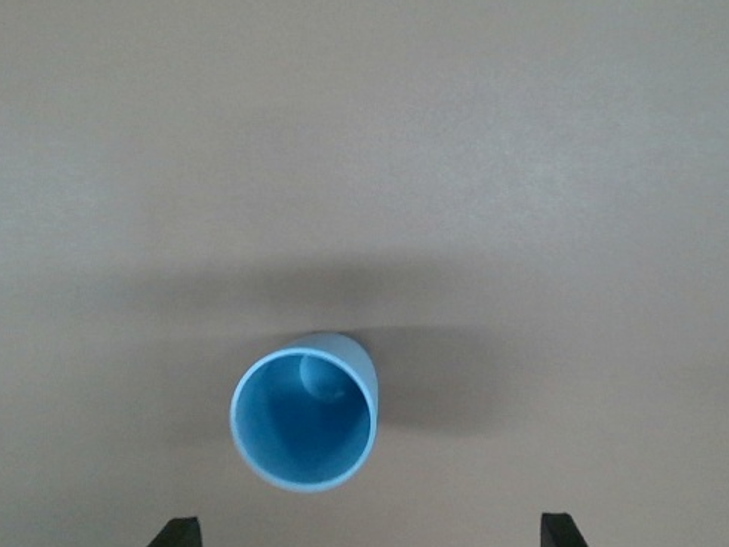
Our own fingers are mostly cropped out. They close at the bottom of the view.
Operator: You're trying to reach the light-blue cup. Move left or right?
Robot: With respect to the fingers, the light-blue cup is located on the left.
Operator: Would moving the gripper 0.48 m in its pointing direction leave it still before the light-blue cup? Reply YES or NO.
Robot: NO
